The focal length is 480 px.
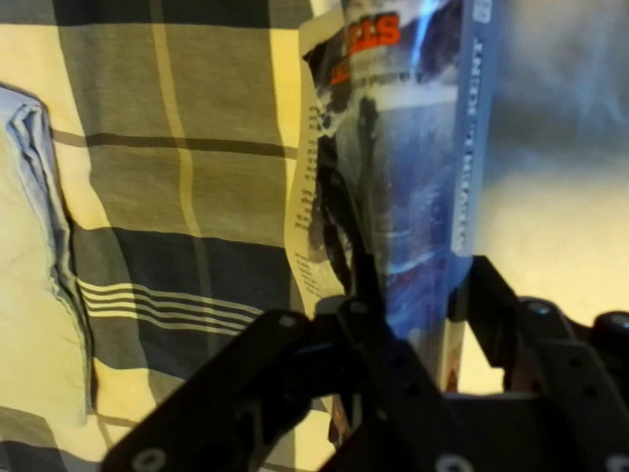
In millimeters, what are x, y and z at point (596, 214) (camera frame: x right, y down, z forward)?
(161, -12, 270)

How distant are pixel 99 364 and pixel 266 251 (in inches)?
9.90

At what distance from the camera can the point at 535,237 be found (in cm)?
28.7

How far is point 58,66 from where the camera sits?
1.122 feet

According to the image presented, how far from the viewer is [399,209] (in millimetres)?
136

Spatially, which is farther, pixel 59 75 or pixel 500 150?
pixel 59 75

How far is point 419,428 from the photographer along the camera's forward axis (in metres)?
0.076

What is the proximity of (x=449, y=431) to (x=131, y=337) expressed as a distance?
1.449ft

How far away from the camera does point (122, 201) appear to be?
389mm

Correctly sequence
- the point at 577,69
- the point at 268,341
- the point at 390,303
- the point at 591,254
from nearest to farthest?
the point at 268,341 < the point at 390,303 < the point at 577,69 < the point at 591,254

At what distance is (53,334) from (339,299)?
16.91 inches

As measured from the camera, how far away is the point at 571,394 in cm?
8.6

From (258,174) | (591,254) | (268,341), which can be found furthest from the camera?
(258,174)

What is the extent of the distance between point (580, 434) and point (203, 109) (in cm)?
30.4

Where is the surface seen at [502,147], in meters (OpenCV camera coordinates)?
(0.107, -0.051, 0.271)

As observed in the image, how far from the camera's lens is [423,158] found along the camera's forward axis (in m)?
0.133

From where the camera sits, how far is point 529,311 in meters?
0.124

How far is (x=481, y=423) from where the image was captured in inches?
3.48

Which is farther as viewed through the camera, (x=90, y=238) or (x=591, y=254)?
(x=90, y=238)

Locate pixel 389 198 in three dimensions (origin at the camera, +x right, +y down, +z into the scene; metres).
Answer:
(0.021, -0.011, 0.135)

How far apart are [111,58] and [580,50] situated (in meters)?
0.285

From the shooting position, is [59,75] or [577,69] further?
[59,75]

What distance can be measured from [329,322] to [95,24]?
28.9 centimetres
